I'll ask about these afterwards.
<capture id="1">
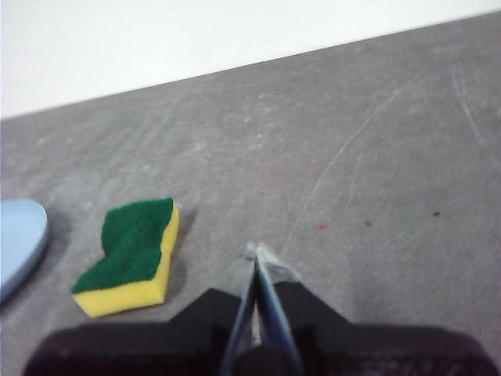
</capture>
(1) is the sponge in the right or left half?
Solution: left
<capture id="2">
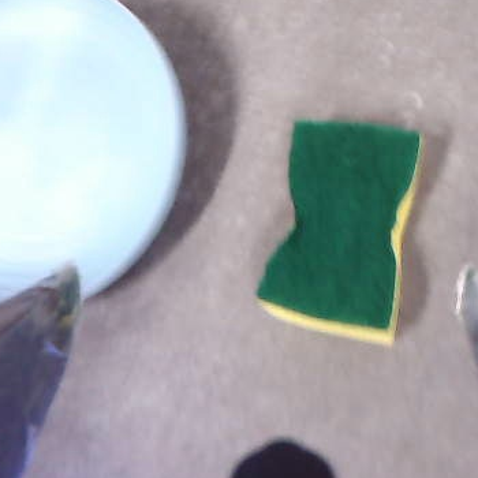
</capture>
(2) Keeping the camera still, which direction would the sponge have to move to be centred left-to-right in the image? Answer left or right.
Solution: left
